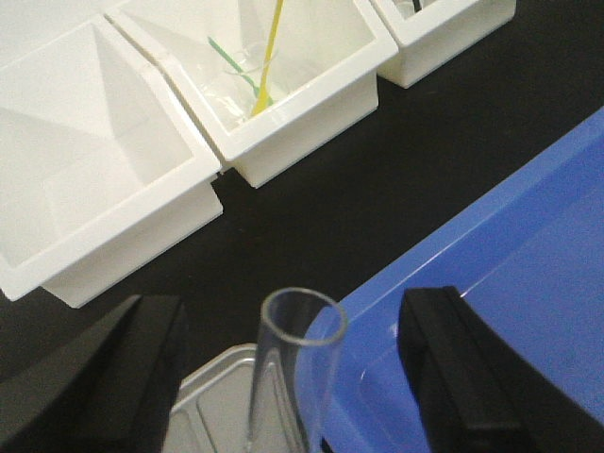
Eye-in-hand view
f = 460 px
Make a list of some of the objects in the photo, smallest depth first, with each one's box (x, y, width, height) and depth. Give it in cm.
1. gray plastic tray: [163, 344, 93, 109], 25.0 cm
2. blue plastic bin: [326, 108, 278, 345], 25.7 cm
3. white plastic bin: [371, 0, 145, 88], 37.9 cm
4. white plastic bin: [109, 0, 287, 187], 38.6 cm
5. yellow plastic stick: [251, 0, 33, 116], 40.9 cm
6. white plastic bin: [0, 1, 222, 306], 45.4 cm

